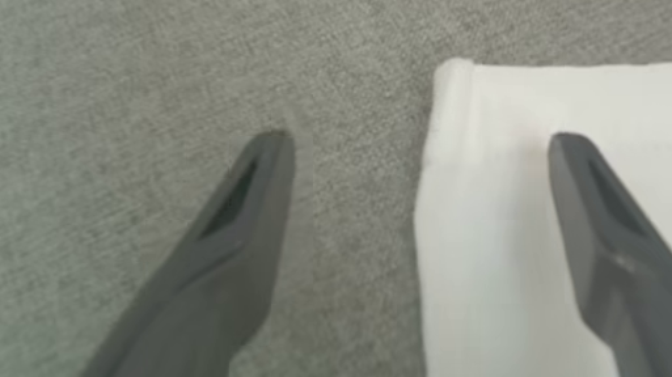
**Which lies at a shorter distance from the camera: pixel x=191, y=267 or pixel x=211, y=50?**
Pixel x=191, y=267.

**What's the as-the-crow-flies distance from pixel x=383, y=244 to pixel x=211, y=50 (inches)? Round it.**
2 in.

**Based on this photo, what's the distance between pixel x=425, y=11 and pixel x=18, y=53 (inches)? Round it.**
4 in.

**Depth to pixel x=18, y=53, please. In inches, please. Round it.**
6 in.

